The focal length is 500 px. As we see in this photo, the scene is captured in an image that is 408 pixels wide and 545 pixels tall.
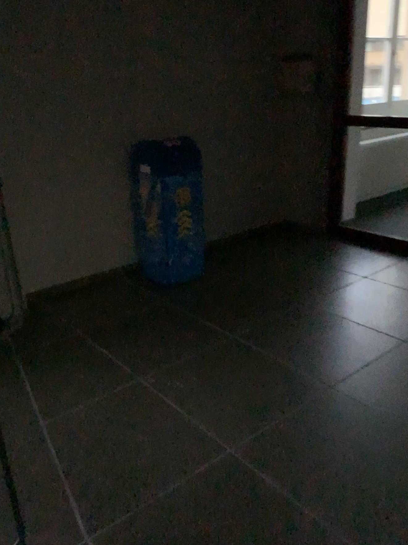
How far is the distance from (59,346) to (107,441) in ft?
3.23

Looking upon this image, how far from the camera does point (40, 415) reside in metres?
2.36

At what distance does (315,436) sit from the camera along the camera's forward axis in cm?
215

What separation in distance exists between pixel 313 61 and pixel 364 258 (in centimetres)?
182

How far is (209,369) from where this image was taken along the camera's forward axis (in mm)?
2701

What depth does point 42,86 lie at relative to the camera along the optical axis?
11.0 feet

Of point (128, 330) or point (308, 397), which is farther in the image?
point (128, 330)

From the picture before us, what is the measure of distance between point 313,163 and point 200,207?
4.87 feet

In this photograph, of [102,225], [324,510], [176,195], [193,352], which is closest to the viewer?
[324,510]

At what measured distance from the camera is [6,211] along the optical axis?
11.1 ft

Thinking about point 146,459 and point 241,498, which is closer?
point 241,498

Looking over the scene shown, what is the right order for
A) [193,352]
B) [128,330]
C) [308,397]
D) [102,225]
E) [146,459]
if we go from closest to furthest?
[146,459] < [308,397] < [193,352] < [128,330] < [102,225]

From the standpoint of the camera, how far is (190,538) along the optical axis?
1.70 metres

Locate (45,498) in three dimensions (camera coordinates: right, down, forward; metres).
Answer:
(-0.60, 0.86, 1.87)

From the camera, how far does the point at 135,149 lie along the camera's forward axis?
353 centimetres

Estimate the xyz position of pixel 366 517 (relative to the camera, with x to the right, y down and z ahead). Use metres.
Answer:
(0.57, 0.86, 1.75)

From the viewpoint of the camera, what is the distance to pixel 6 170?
3.33 meters

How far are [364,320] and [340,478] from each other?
54.8 inches

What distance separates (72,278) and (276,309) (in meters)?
1.63

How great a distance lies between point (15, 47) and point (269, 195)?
2671 millimetres

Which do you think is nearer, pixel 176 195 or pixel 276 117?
pixel 176 195

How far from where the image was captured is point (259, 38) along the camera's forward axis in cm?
442

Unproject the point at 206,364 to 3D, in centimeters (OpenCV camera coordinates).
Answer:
(2, 51, 275)
